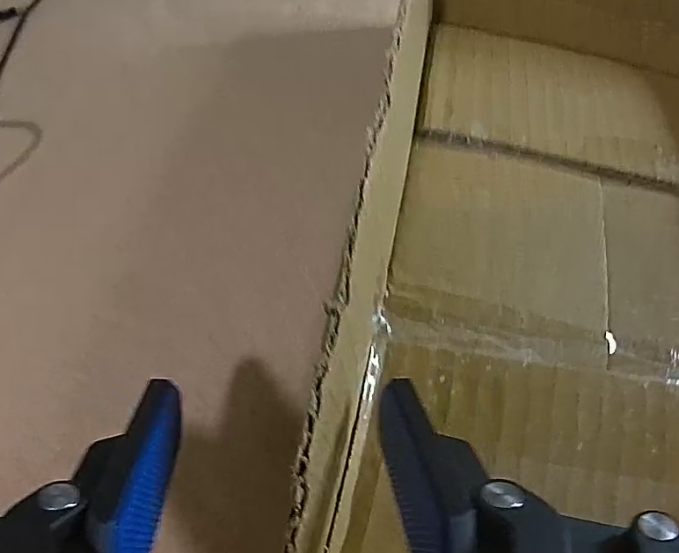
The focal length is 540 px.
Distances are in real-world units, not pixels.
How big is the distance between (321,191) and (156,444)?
0.125 m

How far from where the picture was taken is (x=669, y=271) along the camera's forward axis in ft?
0.567

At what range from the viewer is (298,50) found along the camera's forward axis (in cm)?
24.0

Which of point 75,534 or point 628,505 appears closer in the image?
point 75,534

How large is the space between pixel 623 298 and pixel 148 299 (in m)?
0.164

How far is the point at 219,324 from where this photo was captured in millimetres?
173

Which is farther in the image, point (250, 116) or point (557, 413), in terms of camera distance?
point (250, 116)

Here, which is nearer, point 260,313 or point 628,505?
point 628,505

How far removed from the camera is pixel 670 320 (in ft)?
0.536

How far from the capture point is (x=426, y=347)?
0.533ft

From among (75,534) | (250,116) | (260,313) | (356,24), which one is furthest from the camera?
(356,24)

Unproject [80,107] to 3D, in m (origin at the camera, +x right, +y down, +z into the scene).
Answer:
(-0.122, -0.080, 0.227)

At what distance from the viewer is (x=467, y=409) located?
15.2cm

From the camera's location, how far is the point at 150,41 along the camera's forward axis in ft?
0.820

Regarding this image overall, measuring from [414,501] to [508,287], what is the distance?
104 millimetres

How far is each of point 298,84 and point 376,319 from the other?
0.398ft

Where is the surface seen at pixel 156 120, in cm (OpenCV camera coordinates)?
(-7.9, -6.8, 22.0)

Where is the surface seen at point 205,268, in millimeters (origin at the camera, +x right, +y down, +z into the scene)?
(-46, -3, 183)

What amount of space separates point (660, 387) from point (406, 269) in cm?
9.5

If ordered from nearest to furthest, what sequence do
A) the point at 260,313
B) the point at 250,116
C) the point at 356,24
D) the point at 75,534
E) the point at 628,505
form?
the point at 75,534, the point at 628,505, the point at 260,313, the point at 250,116, the point at 356,24

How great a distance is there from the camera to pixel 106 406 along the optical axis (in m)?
0.158

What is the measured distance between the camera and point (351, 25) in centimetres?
25.0
